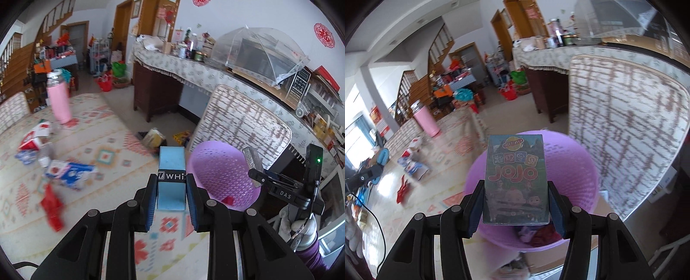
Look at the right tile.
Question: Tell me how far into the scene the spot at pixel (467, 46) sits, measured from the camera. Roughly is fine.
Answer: about 3.5 m

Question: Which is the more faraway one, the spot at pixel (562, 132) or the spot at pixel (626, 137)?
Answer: the spot at pixel (562, 132)

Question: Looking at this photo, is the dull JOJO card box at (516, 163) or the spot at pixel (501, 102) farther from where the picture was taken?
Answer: the spot at pixel (501, 102)

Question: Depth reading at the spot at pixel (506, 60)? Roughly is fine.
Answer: about 3.3 m

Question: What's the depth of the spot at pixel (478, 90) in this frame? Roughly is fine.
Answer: about 2.9 m

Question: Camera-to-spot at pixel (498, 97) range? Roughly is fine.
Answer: about 3.1 m

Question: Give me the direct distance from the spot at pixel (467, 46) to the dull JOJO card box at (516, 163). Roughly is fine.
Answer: about 5.3 m

